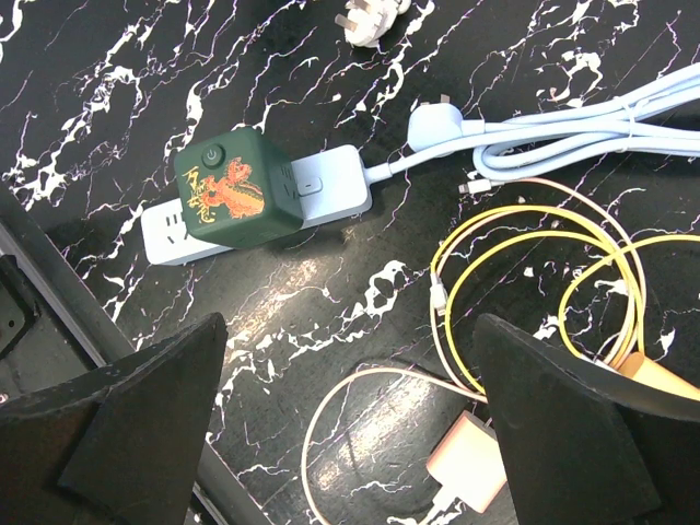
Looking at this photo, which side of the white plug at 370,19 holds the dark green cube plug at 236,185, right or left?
left
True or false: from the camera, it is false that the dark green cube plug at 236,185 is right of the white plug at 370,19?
true
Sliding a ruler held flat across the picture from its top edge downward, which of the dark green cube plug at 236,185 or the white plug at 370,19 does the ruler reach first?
the white plug
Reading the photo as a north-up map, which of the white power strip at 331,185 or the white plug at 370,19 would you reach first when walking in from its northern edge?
the white plug
